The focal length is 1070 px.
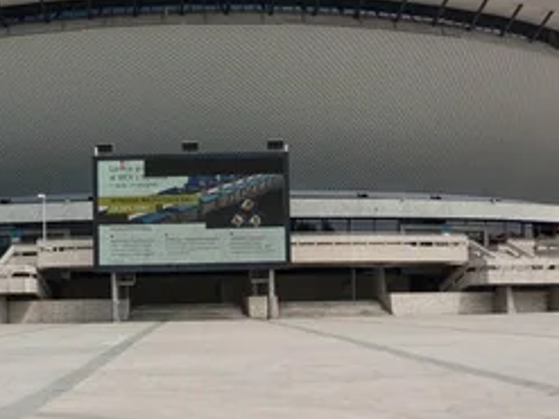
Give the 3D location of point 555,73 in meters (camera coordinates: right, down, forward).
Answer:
(13.92, -6.91, 55.88)

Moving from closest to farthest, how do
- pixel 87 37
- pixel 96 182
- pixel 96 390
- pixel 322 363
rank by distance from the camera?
pixel 96 390 → pixel 322 363 → pixel 96 182 → pixel 87 37

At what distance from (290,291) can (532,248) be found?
11299 millimetres

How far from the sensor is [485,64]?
53.2m

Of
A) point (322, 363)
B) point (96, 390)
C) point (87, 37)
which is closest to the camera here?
point (96, 390)

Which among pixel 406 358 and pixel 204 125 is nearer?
pixel 406 358

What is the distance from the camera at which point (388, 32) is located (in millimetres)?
50470

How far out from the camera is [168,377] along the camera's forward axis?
59.0ft

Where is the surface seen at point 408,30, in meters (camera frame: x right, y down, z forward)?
(6.03, -8.44, 51.14)

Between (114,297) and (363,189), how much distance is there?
17102 mm

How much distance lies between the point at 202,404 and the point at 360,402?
6.80ft

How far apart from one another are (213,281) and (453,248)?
11.5 meters

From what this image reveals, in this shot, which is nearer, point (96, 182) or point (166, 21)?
point (96, 182)

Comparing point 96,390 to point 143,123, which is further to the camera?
point 143,123

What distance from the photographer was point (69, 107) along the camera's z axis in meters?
49.5

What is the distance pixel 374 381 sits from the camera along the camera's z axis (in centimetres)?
1670

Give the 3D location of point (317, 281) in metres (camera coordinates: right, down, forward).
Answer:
(1.75, 3.35, 50.18)

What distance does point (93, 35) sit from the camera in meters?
48.1

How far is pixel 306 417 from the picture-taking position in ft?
42.0

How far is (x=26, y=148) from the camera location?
167 feet

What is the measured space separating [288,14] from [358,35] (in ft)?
11.1

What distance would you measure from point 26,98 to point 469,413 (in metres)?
39.7

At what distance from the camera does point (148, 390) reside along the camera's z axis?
1591 centimetres
